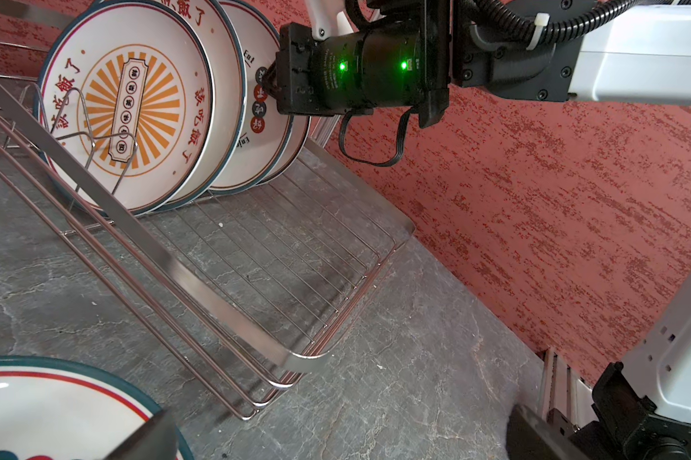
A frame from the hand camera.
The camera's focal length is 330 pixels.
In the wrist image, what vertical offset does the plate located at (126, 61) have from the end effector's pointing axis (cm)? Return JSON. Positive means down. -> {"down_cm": -8.5}
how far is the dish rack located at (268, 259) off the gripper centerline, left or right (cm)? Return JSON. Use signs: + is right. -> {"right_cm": -8.6}
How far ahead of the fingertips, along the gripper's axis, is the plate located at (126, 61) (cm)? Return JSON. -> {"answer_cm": 27.8}
